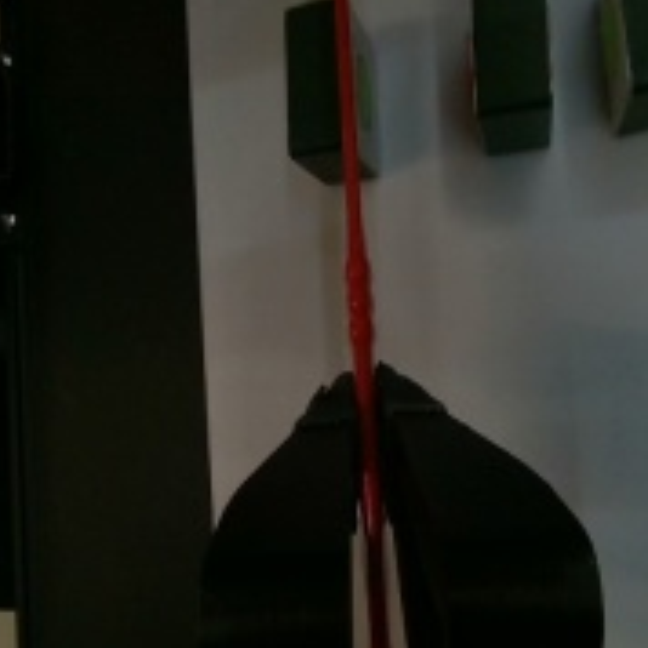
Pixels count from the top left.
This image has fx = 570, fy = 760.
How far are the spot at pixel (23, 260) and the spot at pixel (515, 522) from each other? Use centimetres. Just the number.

28.0

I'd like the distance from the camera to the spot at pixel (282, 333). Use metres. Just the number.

0.230

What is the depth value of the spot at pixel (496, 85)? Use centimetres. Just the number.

15.9

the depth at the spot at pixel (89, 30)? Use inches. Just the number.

10.8

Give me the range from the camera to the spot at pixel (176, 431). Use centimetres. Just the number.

24.9

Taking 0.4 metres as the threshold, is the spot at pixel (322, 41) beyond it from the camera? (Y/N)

N

